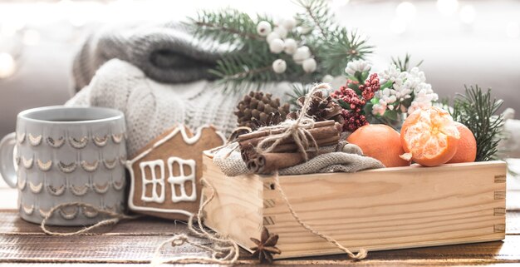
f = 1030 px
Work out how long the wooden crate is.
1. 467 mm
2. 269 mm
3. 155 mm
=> 2
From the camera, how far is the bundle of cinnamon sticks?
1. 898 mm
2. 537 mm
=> 1
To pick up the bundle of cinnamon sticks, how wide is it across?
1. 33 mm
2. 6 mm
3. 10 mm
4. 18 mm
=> 1
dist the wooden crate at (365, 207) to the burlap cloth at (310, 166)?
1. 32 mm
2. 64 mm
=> 2
